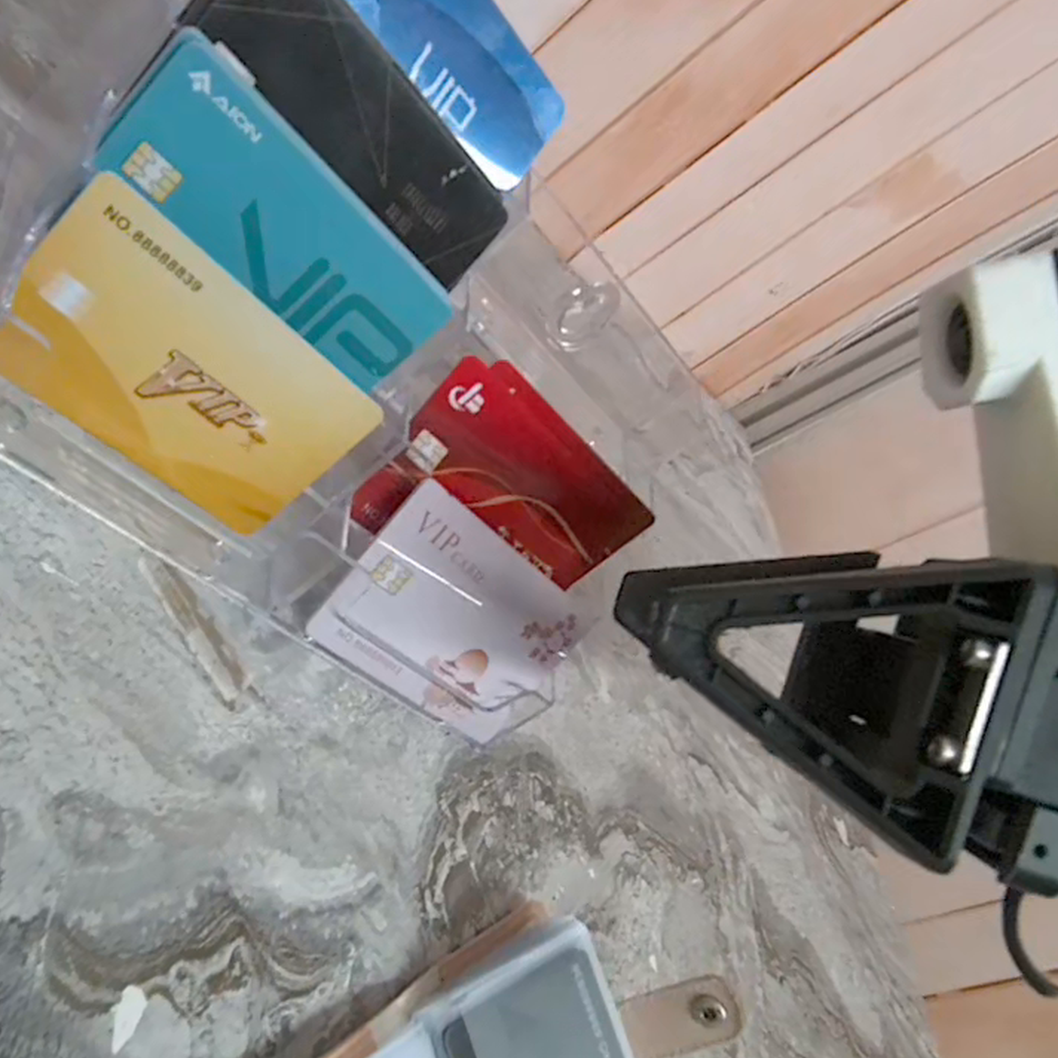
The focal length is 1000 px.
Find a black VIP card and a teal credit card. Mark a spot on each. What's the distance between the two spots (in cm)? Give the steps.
Black VIP card: pixel (271, 9), depth ≈ 20.3 cm
Teal credit card: pixel (201, 146), depth ≈ 20.5 cm
Offset in the image plane ≈ 2.9 cm
Depth offset = 20.5 - 20.3 = 0.2 cm
Total distance = sqrt(offset in the image plane^2 + depth offset^2) = sqrt(2.9^2 + 0.2^2) = 2.9 cm
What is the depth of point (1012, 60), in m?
0.593
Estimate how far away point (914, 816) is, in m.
0.228
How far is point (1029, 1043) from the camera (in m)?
0.692
